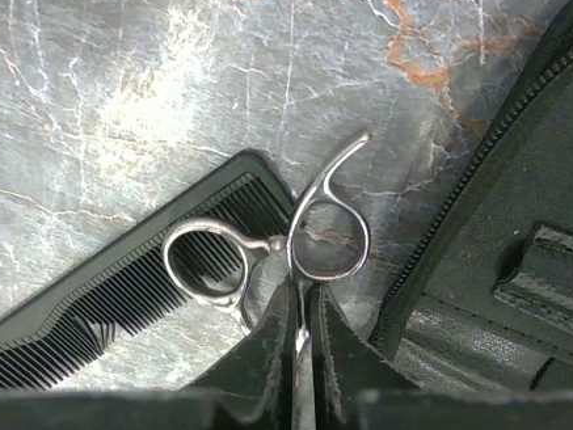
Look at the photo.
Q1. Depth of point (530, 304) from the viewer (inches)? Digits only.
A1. 5.4

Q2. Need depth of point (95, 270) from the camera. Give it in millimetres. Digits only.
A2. 153

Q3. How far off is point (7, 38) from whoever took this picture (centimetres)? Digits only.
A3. 13.0

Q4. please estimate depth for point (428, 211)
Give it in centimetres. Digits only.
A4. 13.8

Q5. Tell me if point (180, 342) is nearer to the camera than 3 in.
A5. no

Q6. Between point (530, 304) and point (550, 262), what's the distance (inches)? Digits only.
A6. 0.6

